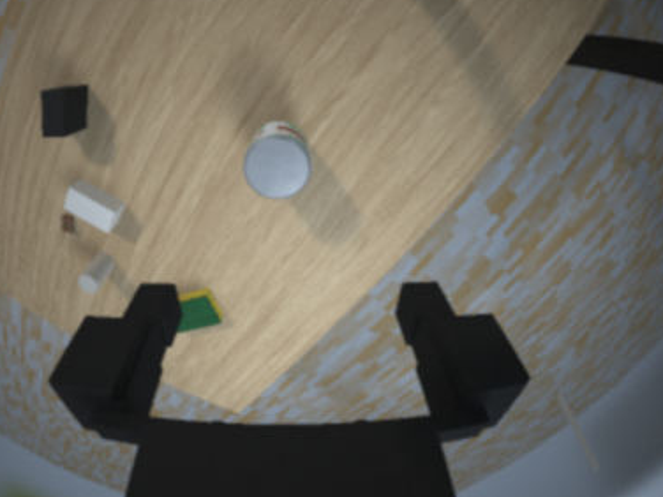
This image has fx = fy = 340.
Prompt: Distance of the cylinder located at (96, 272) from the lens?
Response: 17.2 inches

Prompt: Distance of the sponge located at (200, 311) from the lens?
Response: 20.9 inches

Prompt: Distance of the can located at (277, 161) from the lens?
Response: 13.5 inches

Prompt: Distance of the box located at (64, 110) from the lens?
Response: 12.1 inches

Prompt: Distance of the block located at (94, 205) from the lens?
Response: 15.8 inches

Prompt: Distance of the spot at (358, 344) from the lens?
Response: 67.4 inches

